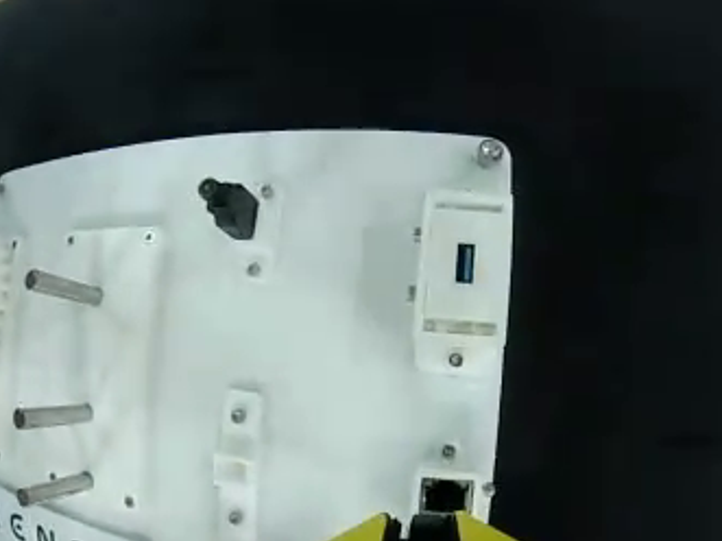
Between the white board at (313, 258) and the spot at (502, 282), the one lying at greater depth is the white board at (313, 258).
From the viewpoint of this photo, the small square Ethernet socket at (448, 494) is 5.1 inches away.
The vector from the spot at (203, 184) to the white board at (313, 258) has a length of 2.1 inches.
Comparing the spot at (454, 341) and the spot at (378, 267), the more distant object is the spot at (378, 267).
From where the picture was taken, the spot at (251, 299) is about 6.8 inches away.
Relative to the camera, the spot at (164, 179) sits at a depth of 7.7 inches.
